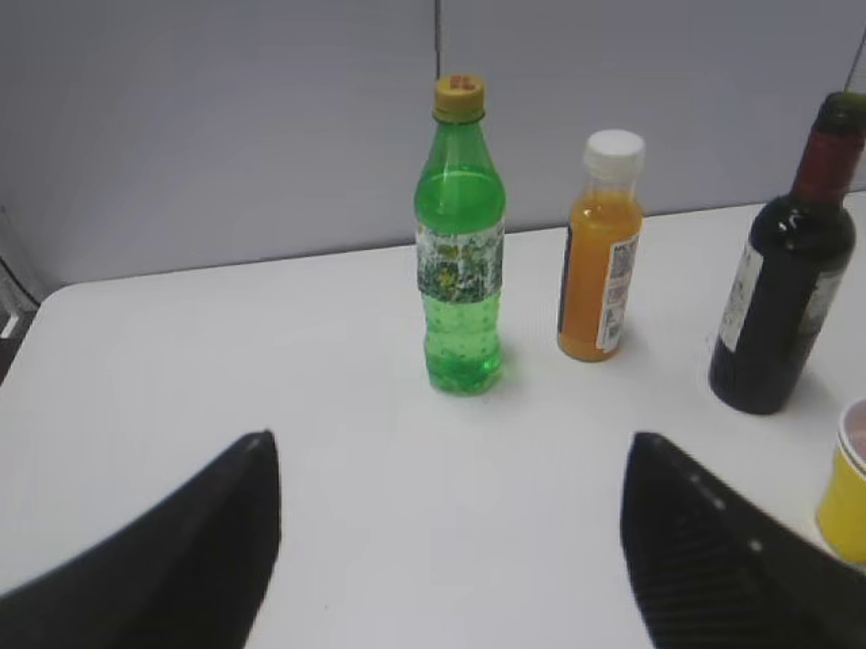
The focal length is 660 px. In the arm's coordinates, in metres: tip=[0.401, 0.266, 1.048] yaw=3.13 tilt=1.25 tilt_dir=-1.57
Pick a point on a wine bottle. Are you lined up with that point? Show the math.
Wine bottle: at (801, 237)
Spot straight below the gripper: below the image
Gap right in the image ≈ 0.199 m
Gap up in the image ≈ 0.246 m
Image right, in the arm's axes = (cos(yaw), sin(yaw)) = (cos(3.13), sin(3.13)) = (-1.000, 0.012)
Image up, in the arm's axes = (-sin(yaw), cos(yaw)) = (-0.012, -1.000)
Move = gap right * image right + gap up * image up = 0.199 * (-1.000, 0.012) + 0.246 * (-0.012, -1.000) = (-0.202, -0.244) m
Goal = tip + move = (0.401, 0.266) + (-0.202, -0.244) = (0.199, 0.022) m
Length of the move = sqrt((-0.202)^2 + (-0.244)^2) = 0.317 m
Lined up (within 0.02 m)? 0.317 >= 0.02, so no
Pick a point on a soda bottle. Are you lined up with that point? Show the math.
Soda bottle: at (462, 192)
Spot straight below the gripper: below the image
Gap right in the image ≈ 0.008 m
Gap up in the image ≈ 0.265 m
Image right, in the arm's axes = (cos(yaw), sin(yaw)) = (cos(3.13), sin(3.13)) = (-1.000, 0.012)
Image up, in the arm's axes = (-sin(yaw), cos(yaw)) = (-0.012, -1.000)
Move = gap right * image right + gap up * image up = 0.008 * (-1.000, 0.012) + 0.265 * (-0.012, -1.000) = (-0.011, -0.265) m
Goal = tip + move = (0.401, 0.266) + (-0.011, -0.265) = (0.390, 0.001) m
Length of the move = sqrt((-0.011)^2 + (-0.265)^2) = 0.265 m
Lined up (within 0.02 m)? 0.265 >= 0.02, so no
